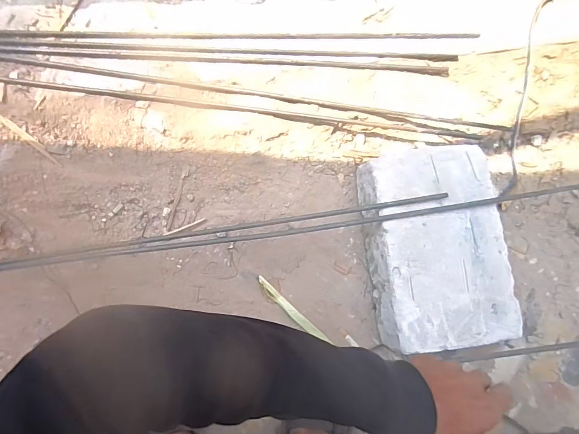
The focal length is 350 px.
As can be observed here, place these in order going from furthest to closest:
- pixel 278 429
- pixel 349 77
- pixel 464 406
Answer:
pixel 349 77
pixel 278 429
pixel 464 406

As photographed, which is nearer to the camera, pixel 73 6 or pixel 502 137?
pixel 73 6

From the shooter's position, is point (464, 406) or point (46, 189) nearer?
point (464, 406)

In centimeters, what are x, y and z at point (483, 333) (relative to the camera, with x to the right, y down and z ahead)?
(29.1, 17.7, 55.0)

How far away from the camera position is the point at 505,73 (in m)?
0.727

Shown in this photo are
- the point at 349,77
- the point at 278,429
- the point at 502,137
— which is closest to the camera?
the point at 278,429

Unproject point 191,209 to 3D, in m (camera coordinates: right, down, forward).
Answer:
(-0.178, -0.014, 0.619)

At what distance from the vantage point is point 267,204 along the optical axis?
644 mm

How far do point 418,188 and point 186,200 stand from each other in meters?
0.398

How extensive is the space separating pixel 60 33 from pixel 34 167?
24.3 cm

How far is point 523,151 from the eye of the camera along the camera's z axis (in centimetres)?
74.0

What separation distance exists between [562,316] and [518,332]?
197 mm

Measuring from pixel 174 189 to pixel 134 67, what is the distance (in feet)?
0.737

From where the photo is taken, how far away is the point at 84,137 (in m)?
0.578

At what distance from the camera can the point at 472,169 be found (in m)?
0.603

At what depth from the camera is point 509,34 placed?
71.7cm

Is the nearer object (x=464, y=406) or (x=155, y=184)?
(x=464, y=406)

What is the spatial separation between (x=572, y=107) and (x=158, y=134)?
2.701 feet

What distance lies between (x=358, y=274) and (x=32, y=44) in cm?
70.4

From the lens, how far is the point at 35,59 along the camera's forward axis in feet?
1.887

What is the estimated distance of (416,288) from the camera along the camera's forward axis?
550 mm

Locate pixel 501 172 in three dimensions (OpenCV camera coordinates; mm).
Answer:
(420, -89, 730)

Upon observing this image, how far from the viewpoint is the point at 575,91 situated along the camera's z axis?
2.481 feet
